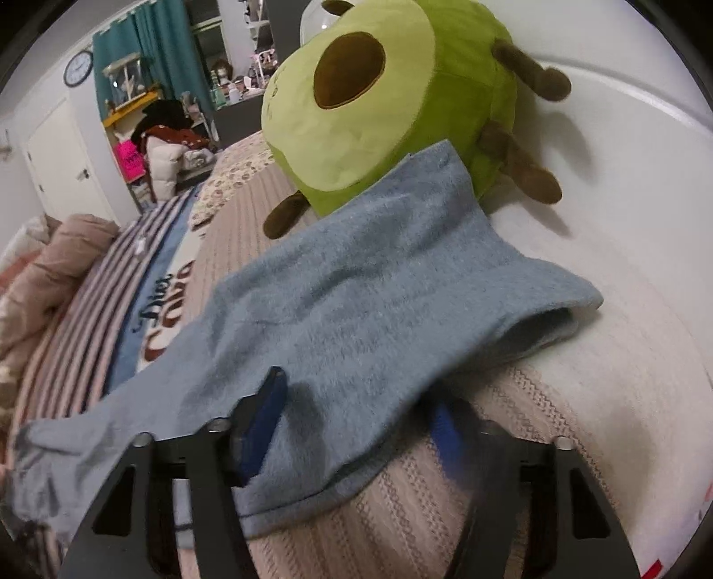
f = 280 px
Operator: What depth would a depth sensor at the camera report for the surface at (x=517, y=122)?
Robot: 18.4 cm
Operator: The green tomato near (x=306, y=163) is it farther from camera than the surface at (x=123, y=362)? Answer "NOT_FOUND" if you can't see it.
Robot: NOT_FOUND
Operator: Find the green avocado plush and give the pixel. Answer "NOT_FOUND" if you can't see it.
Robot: (x=379, y=102)
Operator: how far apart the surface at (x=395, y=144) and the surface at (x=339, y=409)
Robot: 17.9 cm
